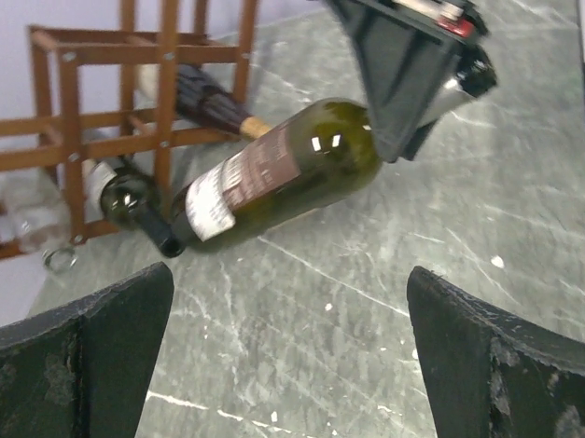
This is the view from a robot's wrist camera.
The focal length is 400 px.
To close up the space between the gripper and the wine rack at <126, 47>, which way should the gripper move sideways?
Left.
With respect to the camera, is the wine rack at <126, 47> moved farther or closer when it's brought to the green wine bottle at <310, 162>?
Closer.
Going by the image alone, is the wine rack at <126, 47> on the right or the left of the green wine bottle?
Left.
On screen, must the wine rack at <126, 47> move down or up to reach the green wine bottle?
Down.
